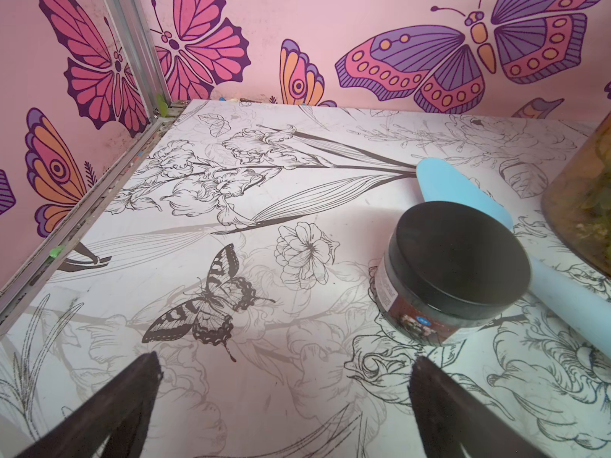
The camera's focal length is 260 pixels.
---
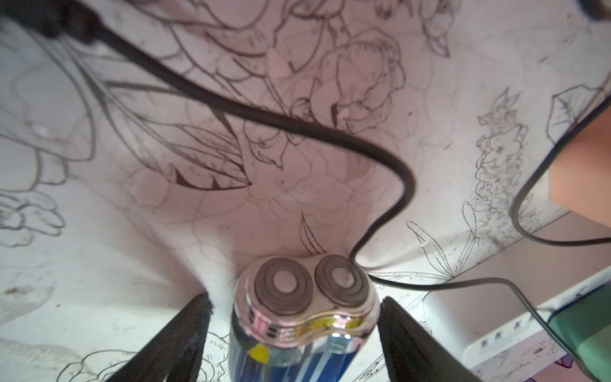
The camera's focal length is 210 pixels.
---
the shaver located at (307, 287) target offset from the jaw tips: Right by 0 centimeters, then up by 2 centimeters, then back by 1 centimeter
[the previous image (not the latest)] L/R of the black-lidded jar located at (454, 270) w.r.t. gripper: Right
